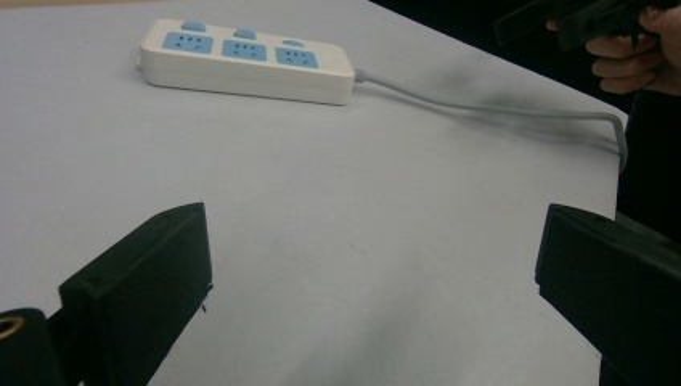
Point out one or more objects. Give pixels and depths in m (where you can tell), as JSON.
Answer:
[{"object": "cord", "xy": [490, 108]}, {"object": "power strip", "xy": [246, 61], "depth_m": 0.266}]

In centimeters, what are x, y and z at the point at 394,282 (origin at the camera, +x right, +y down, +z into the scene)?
(2.8, 4.7, 18.5)

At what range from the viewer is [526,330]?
182 mm

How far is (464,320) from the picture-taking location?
177mm

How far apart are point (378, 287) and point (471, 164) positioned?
0.156 m

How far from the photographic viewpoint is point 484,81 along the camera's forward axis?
1.424 ft

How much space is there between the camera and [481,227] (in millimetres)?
232

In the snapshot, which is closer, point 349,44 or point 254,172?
point 254,172

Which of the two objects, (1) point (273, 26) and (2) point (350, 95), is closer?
(2) point (350, 95)

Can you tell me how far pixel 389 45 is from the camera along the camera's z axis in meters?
0.445

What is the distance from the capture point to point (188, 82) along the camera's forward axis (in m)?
0.269

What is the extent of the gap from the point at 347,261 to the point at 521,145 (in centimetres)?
23.7

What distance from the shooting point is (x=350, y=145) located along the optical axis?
0.267 meters

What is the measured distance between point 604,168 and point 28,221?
1.449 ft

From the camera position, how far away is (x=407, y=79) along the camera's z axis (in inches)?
15.09

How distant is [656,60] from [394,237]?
0.965ft

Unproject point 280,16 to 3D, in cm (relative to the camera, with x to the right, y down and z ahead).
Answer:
(-7.6, -22.0, 43.4)

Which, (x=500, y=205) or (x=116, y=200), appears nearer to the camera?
(x=116, y=200)
